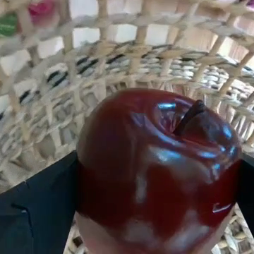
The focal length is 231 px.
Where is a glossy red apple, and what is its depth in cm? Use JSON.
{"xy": [159, 169], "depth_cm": 7.6}
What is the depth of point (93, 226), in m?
0.087
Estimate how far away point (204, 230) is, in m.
0.083
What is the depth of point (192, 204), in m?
0.078
